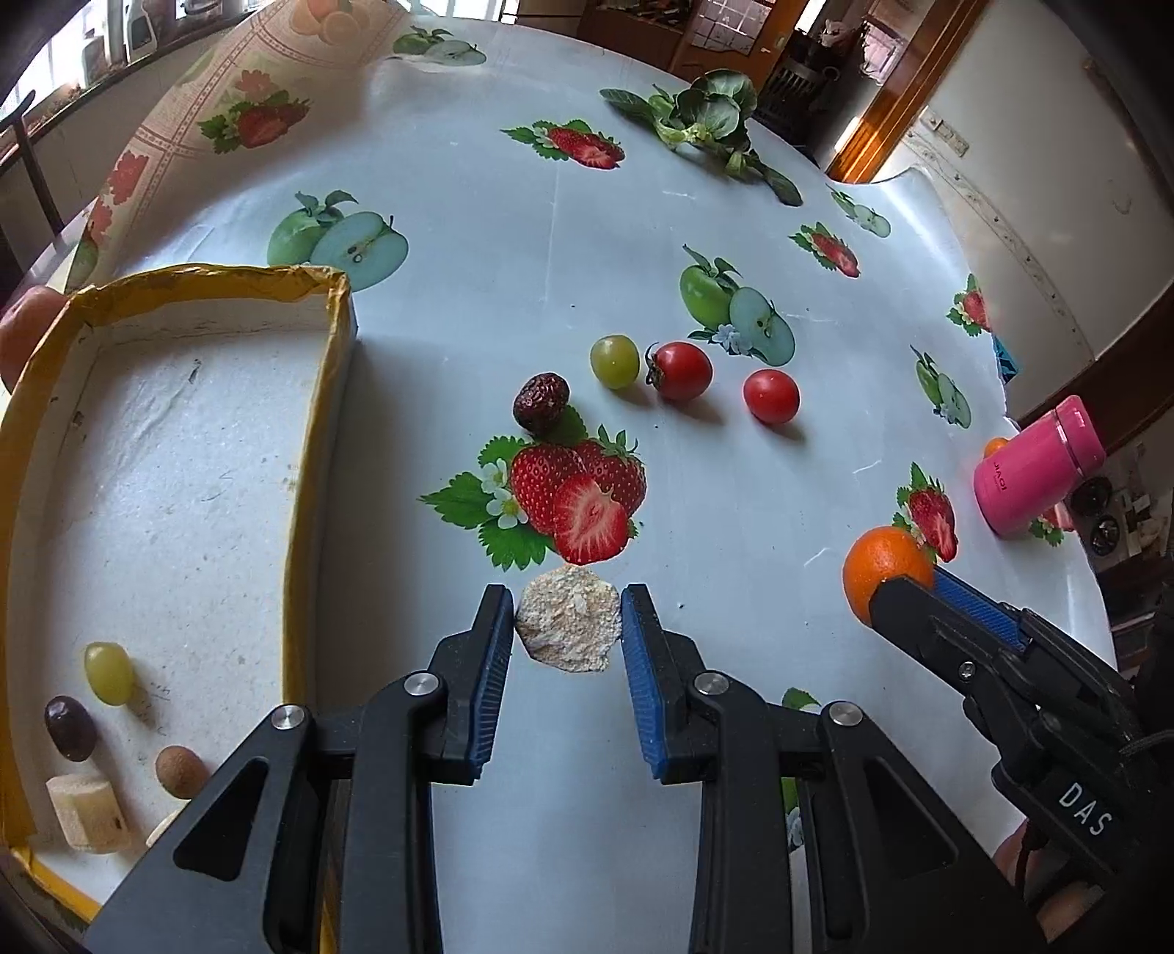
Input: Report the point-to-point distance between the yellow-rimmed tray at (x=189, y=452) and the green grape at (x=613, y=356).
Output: ~20.4 centimeters
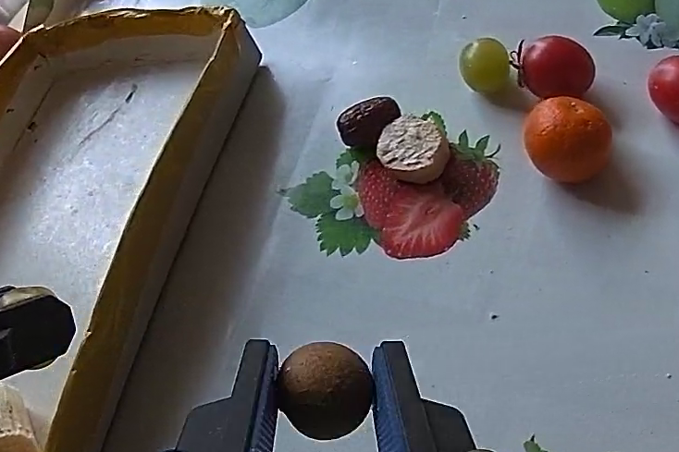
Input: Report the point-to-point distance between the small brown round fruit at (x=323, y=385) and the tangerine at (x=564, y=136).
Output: ~14.0 centimeters
